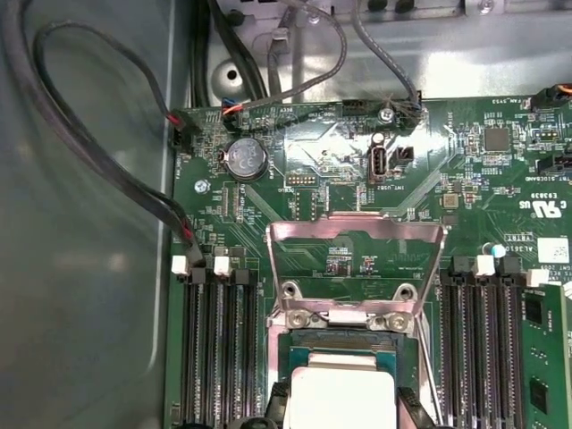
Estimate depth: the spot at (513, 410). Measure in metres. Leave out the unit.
0.164

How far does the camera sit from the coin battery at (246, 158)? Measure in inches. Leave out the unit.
6.8

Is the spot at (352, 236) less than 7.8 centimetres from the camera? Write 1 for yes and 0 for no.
0

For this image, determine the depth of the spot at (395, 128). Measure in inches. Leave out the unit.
6.8

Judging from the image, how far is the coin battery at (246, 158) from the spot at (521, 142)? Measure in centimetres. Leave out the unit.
13.3

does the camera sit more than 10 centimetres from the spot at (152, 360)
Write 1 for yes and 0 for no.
1

